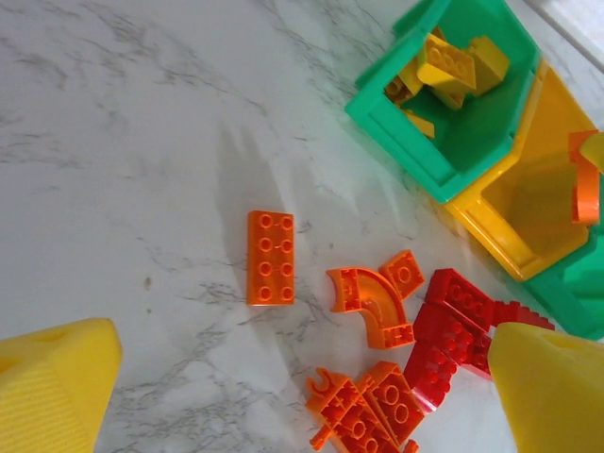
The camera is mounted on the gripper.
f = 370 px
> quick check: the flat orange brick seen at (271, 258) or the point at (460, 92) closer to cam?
The flat orange brick seen at (271, 258).
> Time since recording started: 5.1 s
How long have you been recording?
5.1 s
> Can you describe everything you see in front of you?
Orange and red toy building bricks are lying on a white, grey-veined marble-look surface, with one orange eight-stud brick set apart from the rest. At the upper right are green and yellow-orange bins, and one green bin holds yellow bricks. Two yellow gripper fingers show at the lower left and right edges.
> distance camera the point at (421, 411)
27.3 centimeters.
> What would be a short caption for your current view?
Toy bricks and colourful bins on a marble-look surface
